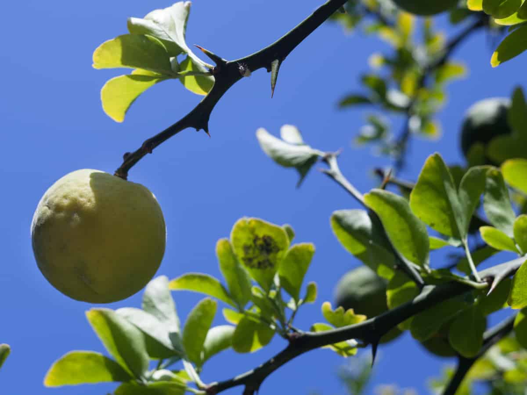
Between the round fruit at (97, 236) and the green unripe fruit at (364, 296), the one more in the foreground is the round fruit.
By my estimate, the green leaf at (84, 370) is 28 centimeters from the camera.
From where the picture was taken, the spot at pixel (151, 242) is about 28 centimeters away.
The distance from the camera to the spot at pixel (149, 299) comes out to 31 centimeters.
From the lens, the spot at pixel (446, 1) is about 37 centimeters away.
